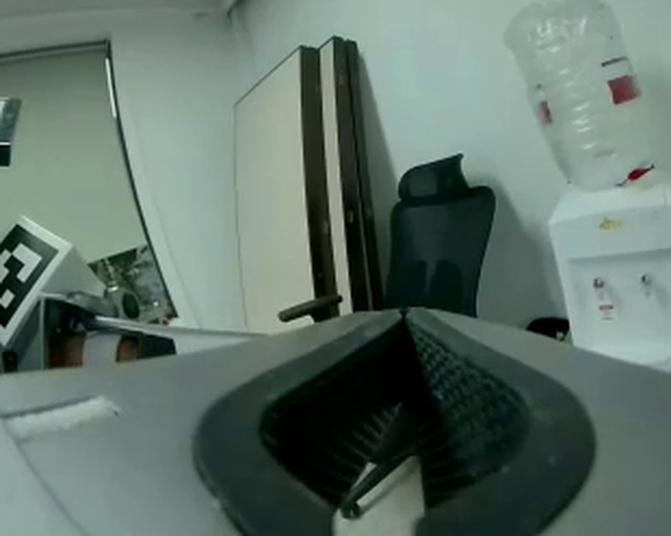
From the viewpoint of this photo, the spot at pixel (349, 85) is 4 feet away.
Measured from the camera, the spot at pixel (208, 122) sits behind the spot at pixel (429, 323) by 7 feet.
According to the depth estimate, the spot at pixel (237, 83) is 7 feet from the camera.
